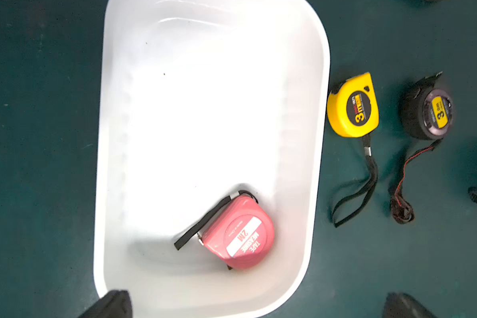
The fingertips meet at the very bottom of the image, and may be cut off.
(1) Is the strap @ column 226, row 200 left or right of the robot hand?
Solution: left
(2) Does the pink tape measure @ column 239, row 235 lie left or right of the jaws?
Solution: left
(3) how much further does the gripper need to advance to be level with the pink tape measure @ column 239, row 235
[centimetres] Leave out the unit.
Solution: 13.1
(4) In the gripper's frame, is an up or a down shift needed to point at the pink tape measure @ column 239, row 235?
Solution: down
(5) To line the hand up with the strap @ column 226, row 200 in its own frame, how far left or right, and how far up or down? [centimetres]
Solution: 3.1 to the left, 6.3 down
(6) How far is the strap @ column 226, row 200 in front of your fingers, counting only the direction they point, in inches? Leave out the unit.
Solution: 6.0
